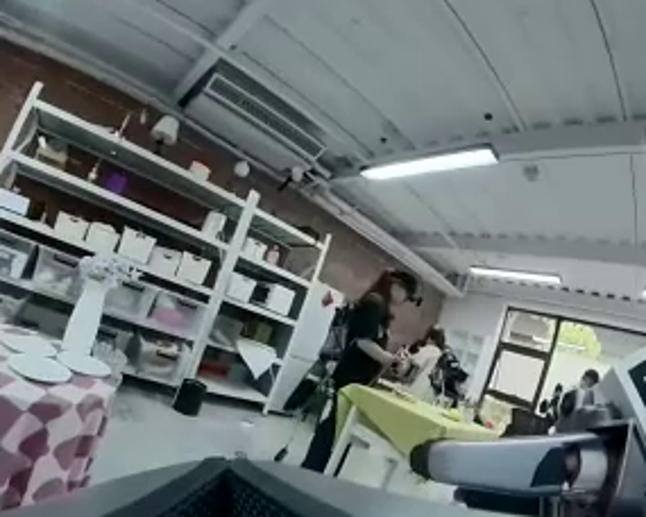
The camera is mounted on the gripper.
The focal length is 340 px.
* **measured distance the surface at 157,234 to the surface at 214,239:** 68 centimeters
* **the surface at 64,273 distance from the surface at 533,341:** 670 centimeters
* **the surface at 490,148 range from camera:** 236 centimeters
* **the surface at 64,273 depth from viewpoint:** 193 centimeters
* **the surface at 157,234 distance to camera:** 301 centimeters
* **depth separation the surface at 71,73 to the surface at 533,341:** 324 centimeters
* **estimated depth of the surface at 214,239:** 281 centimeters
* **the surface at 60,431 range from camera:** 49 centimeters
